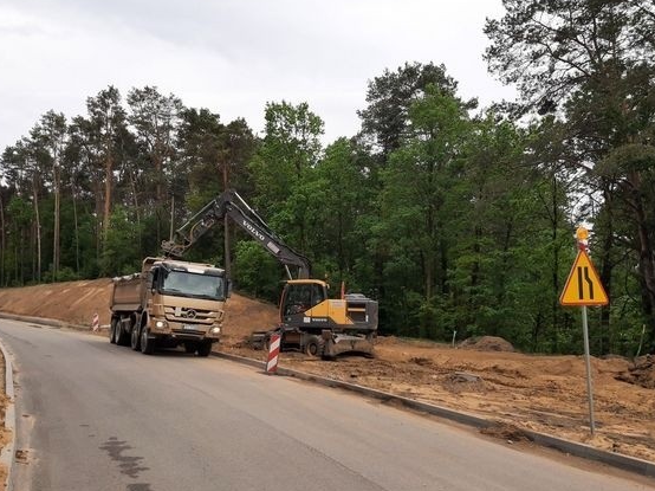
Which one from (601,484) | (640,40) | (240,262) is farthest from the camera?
(240,262)

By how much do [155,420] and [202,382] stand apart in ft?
15.8

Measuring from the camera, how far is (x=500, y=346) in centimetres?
2765

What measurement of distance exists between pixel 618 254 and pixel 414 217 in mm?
11170

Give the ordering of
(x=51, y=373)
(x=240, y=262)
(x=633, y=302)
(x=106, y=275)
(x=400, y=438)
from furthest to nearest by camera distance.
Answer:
(x=106, y=275) → (x=240, y=262) → (x=633, y=302) → (x=51, y=373) → (x=400, y=438)

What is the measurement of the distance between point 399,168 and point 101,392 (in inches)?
1100

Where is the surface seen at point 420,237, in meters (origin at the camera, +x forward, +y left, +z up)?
(38.60, -5.58, 0.49)

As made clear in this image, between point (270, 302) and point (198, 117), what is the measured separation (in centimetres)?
1743

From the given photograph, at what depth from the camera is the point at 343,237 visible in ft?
153

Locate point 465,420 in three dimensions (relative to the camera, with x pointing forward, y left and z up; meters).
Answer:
(11.01, -2.37, -3.02)

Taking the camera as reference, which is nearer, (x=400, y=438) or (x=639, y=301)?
(x=400, y=438)

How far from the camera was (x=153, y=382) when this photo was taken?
1472 cm

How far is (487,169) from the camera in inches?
1089

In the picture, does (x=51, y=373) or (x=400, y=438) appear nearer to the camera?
(x=400, y=438)

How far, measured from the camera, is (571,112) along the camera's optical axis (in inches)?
973

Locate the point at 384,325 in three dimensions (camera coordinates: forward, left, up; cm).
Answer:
(4374, -391, -549)

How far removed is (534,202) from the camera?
37.5 meters

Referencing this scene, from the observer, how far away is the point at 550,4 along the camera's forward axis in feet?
85.5

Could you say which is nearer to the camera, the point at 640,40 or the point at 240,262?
the point at 640,40

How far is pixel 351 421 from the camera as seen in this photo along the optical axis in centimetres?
1063

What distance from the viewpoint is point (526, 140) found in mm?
28638

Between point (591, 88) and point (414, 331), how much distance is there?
21.3 meters

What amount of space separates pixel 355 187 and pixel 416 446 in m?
38.4
